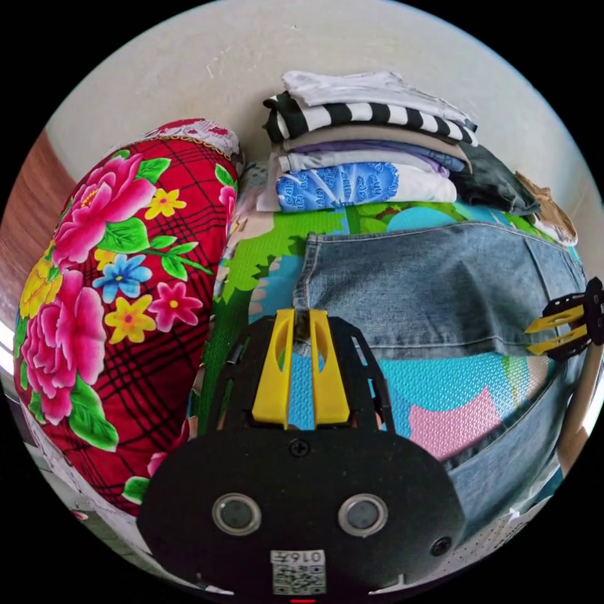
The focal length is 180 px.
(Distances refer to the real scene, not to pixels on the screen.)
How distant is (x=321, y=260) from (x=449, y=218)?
0.332 m

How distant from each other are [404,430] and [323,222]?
0.388 m

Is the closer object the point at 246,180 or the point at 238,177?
the point at 238,177

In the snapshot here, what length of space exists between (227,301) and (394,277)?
11.14 inches

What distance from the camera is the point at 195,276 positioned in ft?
0.825

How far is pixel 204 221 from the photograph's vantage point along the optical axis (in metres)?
0.281

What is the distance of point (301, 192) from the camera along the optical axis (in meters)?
0.304

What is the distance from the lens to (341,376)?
7.5 centimetres

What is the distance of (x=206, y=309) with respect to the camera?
0.264 metres

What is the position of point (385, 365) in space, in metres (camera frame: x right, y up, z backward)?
(0.107, -0.078, -0.215)

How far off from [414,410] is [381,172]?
1.371 ft

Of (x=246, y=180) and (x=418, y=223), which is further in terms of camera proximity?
(x=246, y=180)

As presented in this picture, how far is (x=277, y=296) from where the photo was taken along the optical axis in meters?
0.285

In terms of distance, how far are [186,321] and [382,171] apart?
1.468ft

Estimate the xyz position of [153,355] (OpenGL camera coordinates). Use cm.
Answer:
(-20.1, -6.2, -17.6)

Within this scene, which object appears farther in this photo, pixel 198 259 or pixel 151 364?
pixel 198 259

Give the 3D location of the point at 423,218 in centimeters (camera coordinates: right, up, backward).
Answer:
(25.6, 19.4, -30.7)

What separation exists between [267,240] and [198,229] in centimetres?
13.9

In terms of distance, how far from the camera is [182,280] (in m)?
0.234

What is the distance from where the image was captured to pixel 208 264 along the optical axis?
274mm

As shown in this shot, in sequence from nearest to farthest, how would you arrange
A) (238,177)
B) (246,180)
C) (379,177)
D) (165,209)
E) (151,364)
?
1. (151,364)
2. (165,209)
3. (379,177)
4. (238,177)
5. (246,180)

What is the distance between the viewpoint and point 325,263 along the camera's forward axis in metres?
0.288

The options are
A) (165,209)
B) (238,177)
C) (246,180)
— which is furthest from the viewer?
(246,180)
